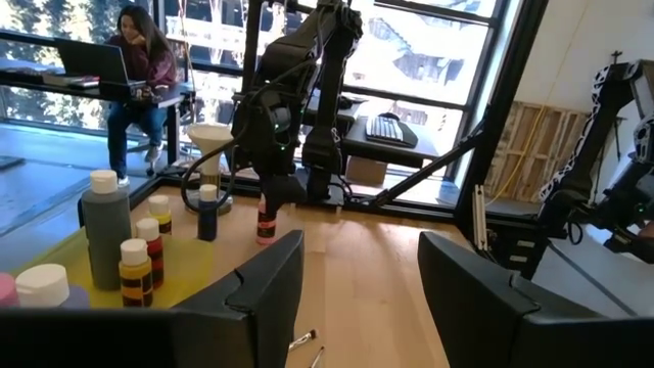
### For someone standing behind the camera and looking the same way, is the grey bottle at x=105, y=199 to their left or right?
Left.

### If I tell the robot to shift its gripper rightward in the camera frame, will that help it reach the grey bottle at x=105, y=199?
No.

